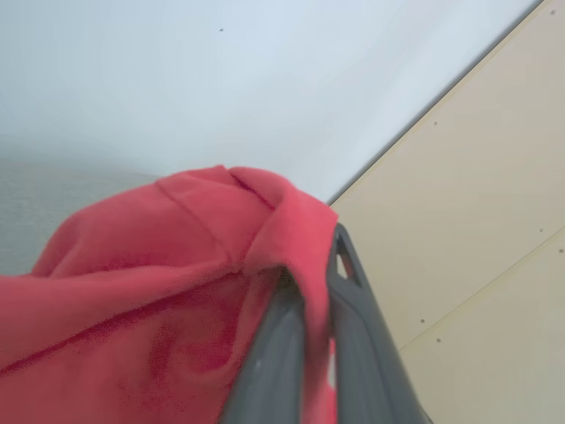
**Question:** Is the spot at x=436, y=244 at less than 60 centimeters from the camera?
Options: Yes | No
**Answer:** No

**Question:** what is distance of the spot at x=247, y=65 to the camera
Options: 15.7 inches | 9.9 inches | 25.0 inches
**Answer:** 25.0 inches

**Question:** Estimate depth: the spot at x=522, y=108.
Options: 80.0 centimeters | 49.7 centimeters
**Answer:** 80.0 centimeters

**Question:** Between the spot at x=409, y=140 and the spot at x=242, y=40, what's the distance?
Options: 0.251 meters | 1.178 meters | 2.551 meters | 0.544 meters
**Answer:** 0.544 meters

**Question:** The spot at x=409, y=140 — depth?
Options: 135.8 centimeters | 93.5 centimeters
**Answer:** 93.5 centimeters

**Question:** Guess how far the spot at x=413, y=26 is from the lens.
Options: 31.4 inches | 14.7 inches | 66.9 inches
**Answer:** 31.4 inches

